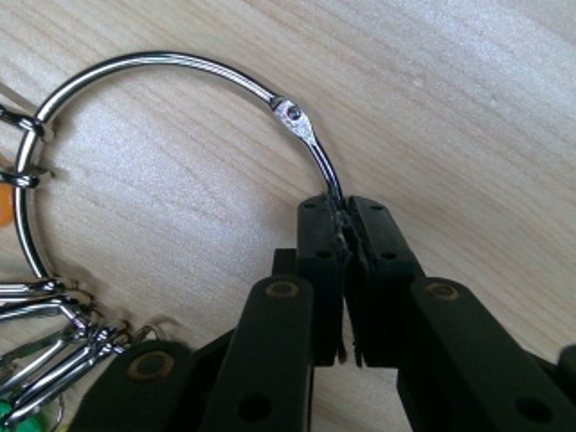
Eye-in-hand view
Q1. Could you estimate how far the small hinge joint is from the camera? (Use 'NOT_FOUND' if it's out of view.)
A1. 10.0 cm

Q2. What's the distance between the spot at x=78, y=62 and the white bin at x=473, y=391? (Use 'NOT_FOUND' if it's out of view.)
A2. NOT_FOUND

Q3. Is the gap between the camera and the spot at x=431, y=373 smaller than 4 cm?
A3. No

